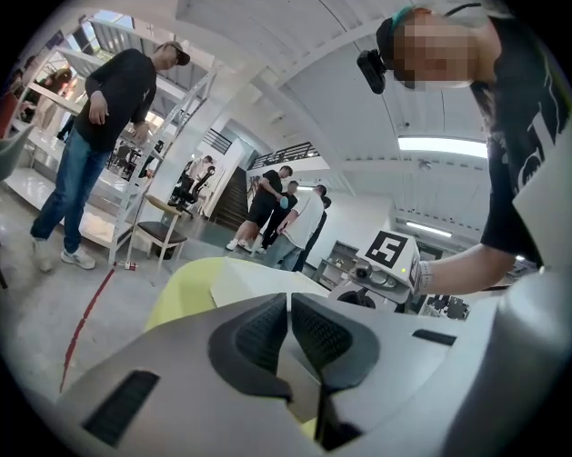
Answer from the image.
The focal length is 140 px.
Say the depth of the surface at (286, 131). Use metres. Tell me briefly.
Looks like 6.76 m.
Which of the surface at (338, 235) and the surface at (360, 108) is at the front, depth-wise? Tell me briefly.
The surface at (360, 108) is nearer.
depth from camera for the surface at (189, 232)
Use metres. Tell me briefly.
Estimated at 1.76 m.
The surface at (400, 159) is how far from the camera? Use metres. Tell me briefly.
Roughly 1.82 m from the viewpoint.
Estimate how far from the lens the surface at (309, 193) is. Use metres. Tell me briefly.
Depth: 1.77 m.
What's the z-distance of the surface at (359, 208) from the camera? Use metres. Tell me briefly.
Approximately 3.45 m.
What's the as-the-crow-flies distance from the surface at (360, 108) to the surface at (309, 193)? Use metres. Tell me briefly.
Close to 1.47 m.
